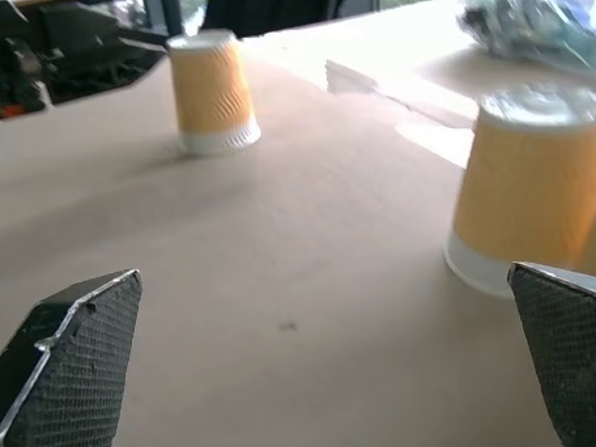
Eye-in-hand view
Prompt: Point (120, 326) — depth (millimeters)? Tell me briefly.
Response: Looking through the camera, point (120, 326) is about 90 mm away.

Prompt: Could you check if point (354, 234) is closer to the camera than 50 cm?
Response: yes

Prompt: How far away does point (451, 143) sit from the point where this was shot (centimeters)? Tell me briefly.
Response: The distance from the camera to point (451, 143) is 39.9 cm.

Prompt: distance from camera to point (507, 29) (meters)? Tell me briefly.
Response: In this image, the depth of point (507, 29) is roughly 0.536 m.

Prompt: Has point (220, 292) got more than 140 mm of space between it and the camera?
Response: yes

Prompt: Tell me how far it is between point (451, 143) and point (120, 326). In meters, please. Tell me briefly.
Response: From point (451, 143) to point (120, 326) it is 0.351 m.

